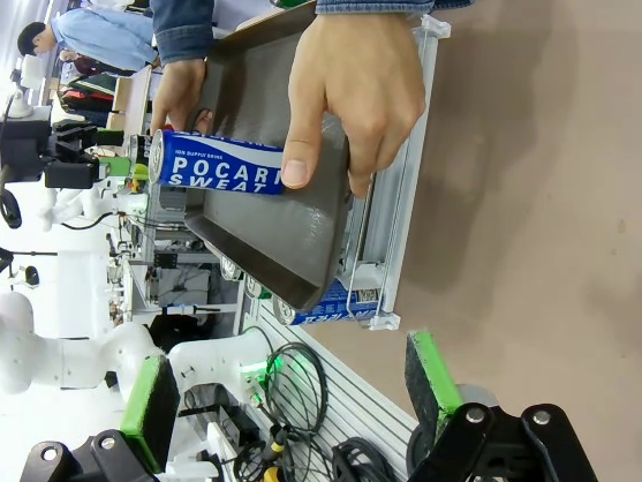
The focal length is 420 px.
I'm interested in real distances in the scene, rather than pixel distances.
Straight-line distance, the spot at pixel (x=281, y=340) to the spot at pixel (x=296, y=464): 12.7 inches.
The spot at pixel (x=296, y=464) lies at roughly 37.5 inches from the camera.
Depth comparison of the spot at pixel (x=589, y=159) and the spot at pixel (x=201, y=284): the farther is the spot at pixel (x=201, y=284).
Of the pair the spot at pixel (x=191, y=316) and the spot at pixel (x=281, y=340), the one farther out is the spot at pixel (x=191, y=316).
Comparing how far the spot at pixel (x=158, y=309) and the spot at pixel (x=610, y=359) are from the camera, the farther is the spot at pixel (x=158, y=309).
